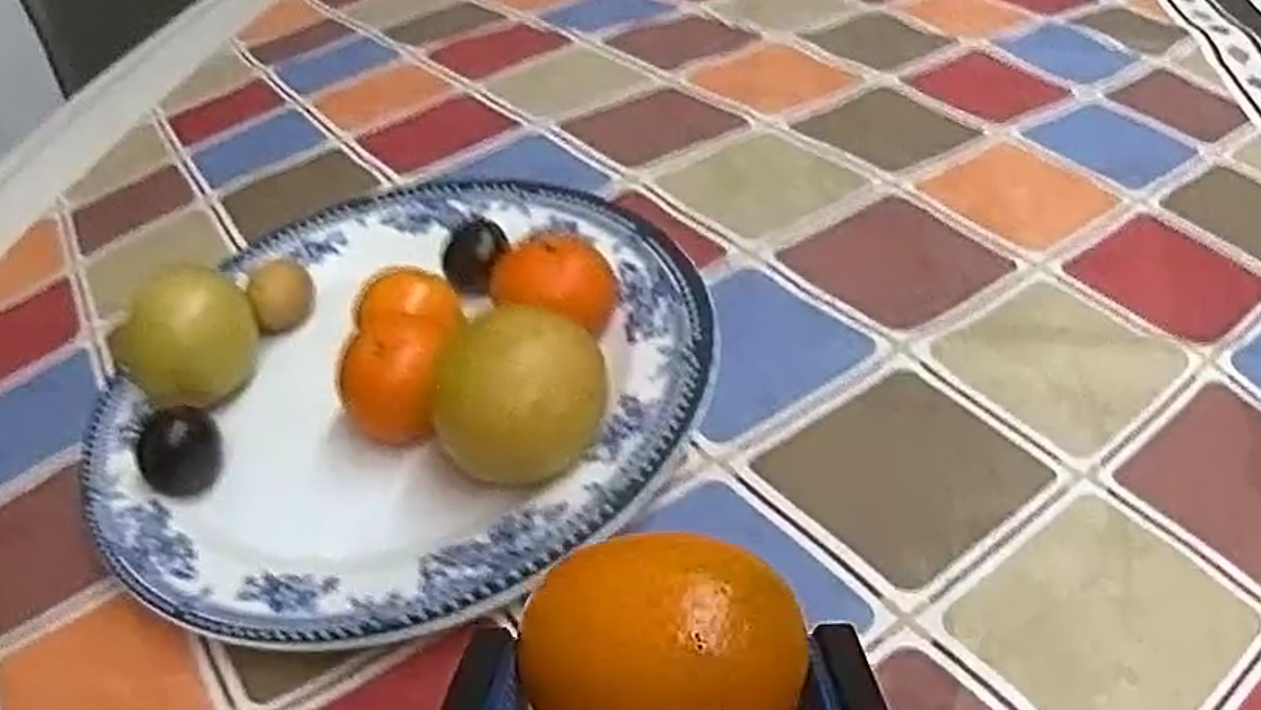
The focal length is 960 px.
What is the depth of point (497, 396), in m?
0.249
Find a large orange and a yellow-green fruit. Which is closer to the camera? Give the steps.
Large orange: at (659, 647), depth ≈ 10.5 cm
Yellow-green fruit: at (521, 395), depth ≈ 24.9 cm
Compare the depths: 10.5 < 24.9
Closer: large orange
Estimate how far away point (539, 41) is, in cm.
53.5
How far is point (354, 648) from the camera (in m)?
0.240
